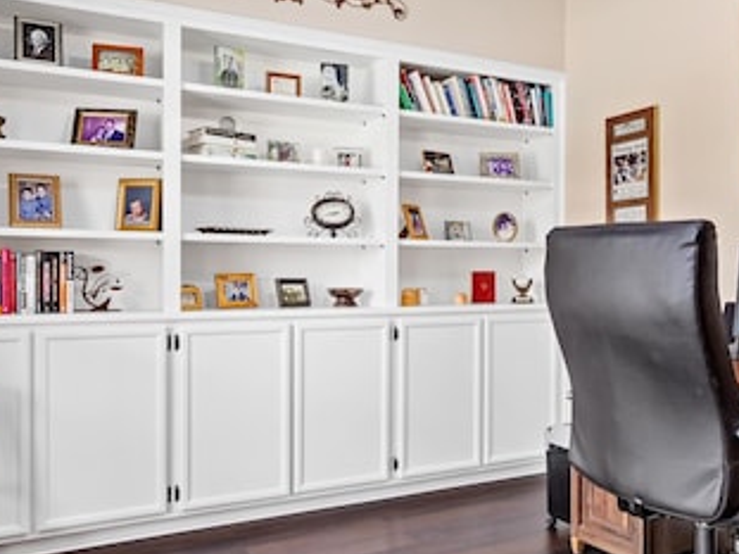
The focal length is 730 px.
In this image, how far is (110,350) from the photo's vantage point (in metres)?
2.83

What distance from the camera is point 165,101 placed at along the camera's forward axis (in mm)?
2988

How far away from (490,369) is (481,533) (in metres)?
0.91

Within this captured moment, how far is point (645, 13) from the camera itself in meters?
3.35

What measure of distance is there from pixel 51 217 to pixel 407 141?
5.71ft

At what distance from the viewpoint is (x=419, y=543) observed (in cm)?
279

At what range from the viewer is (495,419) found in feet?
11.7

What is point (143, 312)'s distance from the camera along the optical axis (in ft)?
9.84

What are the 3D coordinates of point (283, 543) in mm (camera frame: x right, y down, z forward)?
(-329, 1046, 2844)

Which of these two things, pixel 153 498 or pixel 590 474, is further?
pixel 153 498

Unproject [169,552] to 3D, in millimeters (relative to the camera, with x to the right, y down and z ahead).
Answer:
(-748, 1045, 2772)

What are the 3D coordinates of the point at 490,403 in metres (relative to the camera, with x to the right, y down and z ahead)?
(0.61, 0.63, 3.57)

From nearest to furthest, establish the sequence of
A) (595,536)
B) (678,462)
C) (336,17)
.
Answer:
(678,462)
(595,536)
(336,17)

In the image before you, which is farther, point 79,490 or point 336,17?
point 336,17

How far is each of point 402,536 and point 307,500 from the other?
53 centimetres

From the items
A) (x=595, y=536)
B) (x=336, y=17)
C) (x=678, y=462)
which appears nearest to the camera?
(x=678, y=462)

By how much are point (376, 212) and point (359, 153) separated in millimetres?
308

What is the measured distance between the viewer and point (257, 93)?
317cm

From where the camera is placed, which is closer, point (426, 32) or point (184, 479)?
point (184, 479)

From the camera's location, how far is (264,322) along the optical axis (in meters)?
3.09

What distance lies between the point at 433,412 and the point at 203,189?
1.47m

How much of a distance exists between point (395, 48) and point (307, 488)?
6.77 ft

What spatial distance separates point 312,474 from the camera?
3.18 metres
